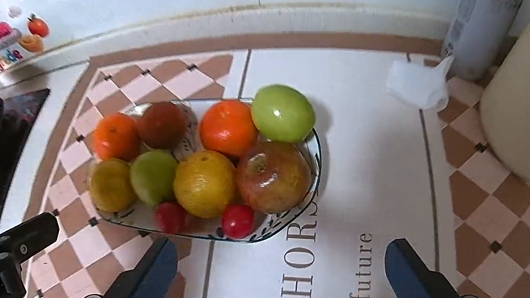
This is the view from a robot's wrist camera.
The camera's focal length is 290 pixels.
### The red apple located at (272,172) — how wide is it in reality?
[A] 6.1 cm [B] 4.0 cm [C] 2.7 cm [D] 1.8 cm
A

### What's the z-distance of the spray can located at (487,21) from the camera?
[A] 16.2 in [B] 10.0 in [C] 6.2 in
B

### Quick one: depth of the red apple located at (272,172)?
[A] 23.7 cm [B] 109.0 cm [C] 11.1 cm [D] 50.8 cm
A

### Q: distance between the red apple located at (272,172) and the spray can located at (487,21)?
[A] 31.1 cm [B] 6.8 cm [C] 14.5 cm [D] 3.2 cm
A

